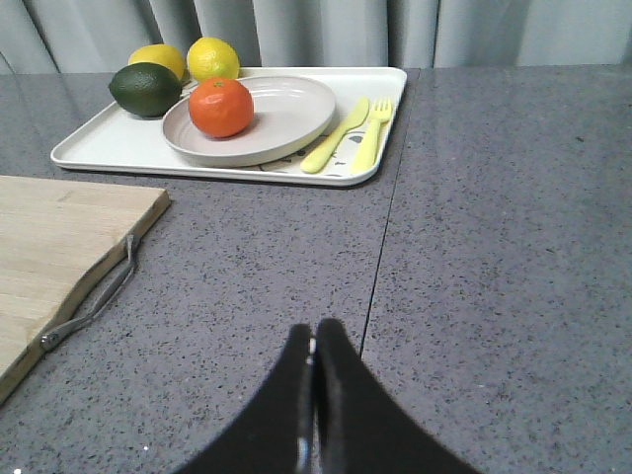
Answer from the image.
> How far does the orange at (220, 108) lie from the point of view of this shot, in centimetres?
52.3 centimetres
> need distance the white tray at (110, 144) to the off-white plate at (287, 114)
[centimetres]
21.4 centimetres
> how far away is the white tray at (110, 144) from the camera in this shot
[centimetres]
58.1 centimetres
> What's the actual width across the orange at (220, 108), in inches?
2.7 inches
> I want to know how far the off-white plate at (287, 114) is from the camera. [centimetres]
58.6 centimetres
